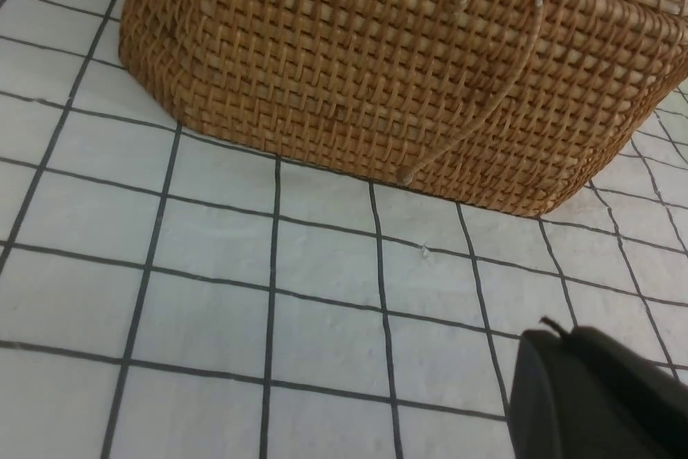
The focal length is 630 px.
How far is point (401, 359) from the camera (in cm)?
24.9
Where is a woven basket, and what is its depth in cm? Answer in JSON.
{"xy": [395, 76], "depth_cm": 26.2}
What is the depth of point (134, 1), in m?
0.289
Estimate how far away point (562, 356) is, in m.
0.103
